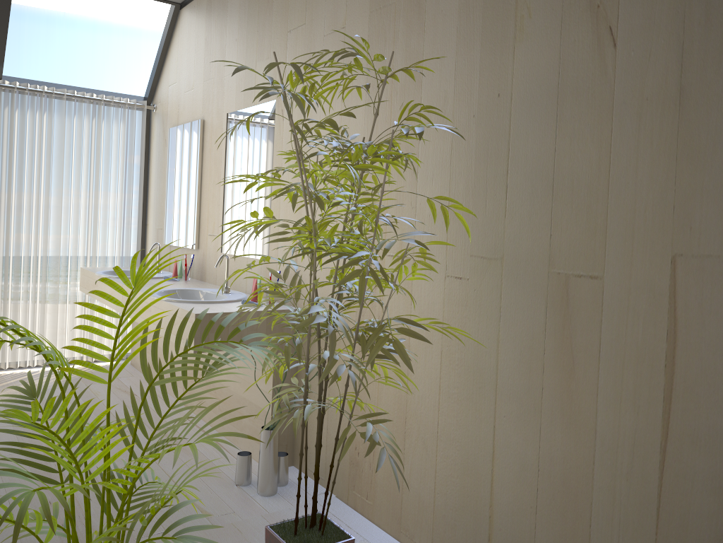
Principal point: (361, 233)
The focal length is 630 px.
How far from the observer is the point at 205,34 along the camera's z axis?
4200 mm

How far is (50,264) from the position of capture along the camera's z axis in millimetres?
4703

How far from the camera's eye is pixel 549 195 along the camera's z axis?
73.6 inches

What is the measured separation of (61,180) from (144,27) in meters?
11.0

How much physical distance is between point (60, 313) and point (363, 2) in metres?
3.47

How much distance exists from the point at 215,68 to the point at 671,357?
3320 mm

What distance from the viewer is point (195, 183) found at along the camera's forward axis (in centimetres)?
422

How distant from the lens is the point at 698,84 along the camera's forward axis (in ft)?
4.98

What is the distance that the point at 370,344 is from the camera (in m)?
1.63

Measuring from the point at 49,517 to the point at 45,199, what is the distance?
158 inches

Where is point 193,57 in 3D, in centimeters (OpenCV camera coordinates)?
(-117, -123, 437)

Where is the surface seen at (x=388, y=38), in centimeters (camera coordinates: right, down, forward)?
(11, -79, 254)

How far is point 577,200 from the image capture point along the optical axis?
1788 mm

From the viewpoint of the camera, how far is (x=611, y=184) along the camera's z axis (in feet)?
5.58

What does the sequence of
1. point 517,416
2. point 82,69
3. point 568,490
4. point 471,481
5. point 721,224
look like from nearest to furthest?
point 721,224 < point 568,490 < point 517,416 < point 471,481 < point 82,69

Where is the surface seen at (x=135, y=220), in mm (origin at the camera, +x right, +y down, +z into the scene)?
(-1818, -110, 5036)

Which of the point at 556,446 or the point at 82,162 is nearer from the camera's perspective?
the point at 556,446

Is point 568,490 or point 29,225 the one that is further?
point 29,225

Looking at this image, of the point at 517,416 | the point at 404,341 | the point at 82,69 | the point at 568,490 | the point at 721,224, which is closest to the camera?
the point at 721,224

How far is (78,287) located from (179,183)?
48.7 inches

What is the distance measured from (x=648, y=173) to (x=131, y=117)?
4.31 meters

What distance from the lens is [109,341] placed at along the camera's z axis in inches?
194

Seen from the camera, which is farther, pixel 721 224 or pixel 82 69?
pixel 82 69
